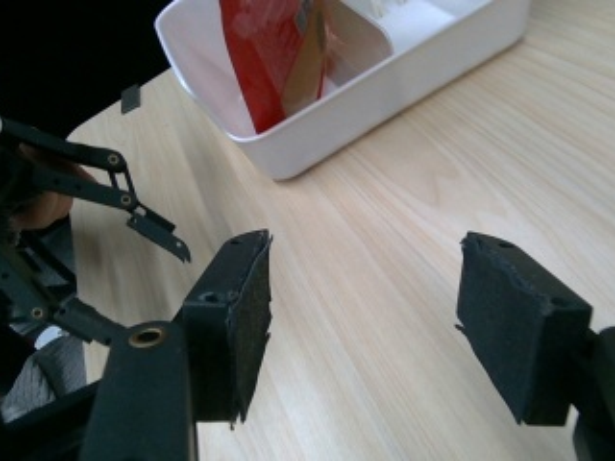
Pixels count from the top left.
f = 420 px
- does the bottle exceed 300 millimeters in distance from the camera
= Bottle not visible.
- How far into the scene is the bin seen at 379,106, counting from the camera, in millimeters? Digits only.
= 270
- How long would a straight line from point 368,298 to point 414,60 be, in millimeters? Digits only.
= 147
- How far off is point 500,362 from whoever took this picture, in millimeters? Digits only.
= 83
